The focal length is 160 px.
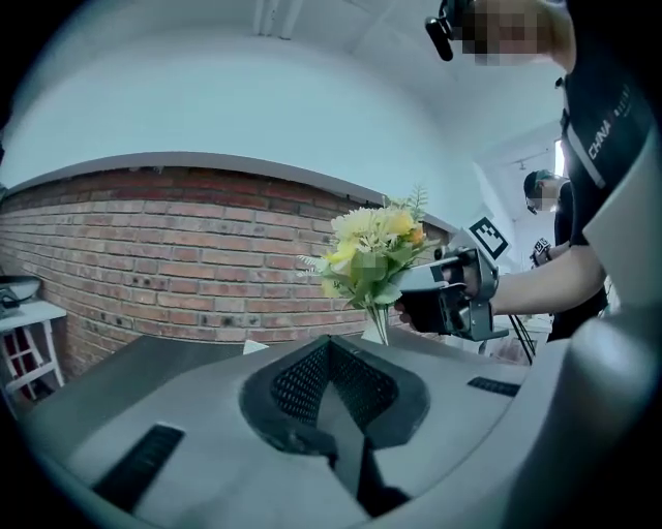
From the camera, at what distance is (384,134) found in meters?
0.743

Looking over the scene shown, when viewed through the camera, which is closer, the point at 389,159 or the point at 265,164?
the point at 265,164

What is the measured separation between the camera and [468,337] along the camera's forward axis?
5.60 inches

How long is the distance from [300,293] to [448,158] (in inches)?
66.66

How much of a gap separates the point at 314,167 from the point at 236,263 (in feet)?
1.564

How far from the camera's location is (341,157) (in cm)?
60.6

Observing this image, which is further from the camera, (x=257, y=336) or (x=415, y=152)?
(x=415, y=152)

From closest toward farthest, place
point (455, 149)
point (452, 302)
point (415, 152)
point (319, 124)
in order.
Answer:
point (452, 302) < point (319, 124) < point (415, 152) < point (455, 149)

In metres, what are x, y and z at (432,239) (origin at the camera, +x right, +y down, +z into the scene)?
(0.780, -0.176, 1.065)

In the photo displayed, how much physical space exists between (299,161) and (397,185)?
51.6 cm

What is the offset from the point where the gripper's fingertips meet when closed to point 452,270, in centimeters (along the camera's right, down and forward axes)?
(13.7, -4.4, 4.8)

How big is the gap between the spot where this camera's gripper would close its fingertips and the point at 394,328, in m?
0.843

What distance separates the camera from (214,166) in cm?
46.6

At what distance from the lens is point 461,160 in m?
0.992

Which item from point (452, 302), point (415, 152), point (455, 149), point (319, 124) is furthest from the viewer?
point (455, 149)

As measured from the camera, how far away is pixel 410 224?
156mm

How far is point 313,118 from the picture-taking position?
0.565 meters

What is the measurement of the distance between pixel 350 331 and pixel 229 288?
1.866ft

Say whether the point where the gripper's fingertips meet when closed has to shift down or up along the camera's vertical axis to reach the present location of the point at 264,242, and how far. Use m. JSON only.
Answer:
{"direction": "up", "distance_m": 0.132}

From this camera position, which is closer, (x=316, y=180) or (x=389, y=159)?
(x=316, y=180)

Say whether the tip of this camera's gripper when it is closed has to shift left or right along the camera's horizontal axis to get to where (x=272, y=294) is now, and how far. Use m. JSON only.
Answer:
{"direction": "left", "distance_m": 0.239}

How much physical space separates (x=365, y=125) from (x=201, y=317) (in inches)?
47.33

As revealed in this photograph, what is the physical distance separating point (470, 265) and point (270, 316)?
628mm

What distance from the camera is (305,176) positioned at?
572 millimetres

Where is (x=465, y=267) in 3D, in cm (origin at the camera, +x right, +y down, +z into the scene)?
(16.1, 0.6, 15.2)

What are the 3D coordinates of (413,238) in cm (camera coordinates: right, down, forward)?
(9.2, -2.7, 16.2)

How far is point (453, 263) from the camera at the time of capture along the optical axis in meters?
0.157
